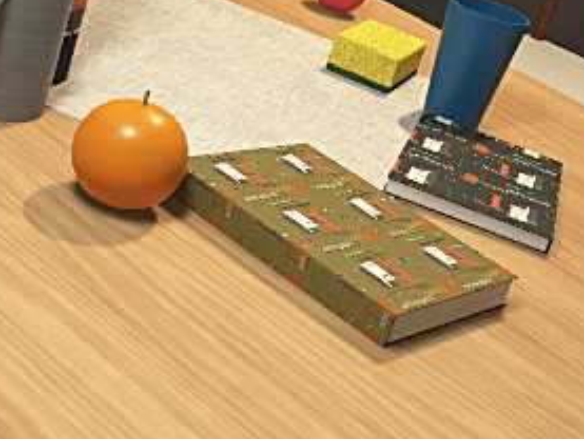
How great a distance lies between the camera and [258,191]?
2.628ft

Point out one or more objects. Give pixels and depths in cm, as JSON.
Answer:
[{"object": "mug", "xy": [9, 28], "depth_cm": 80.7}]

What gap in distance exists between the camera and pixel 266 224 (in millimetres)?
759

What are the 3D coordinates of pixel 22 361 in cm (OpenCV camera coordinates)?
(-12.5, 6.5, 60.1)

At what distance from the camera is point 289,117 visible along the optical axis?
101.1 cm

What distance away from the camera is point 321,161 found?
0.880 meters

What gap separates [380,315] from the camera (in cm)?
70.8

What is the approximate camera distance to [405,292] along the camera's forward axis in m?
0.732

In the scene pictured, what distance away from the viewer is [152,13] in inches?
45.40

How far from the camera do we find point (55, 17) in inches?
32.26
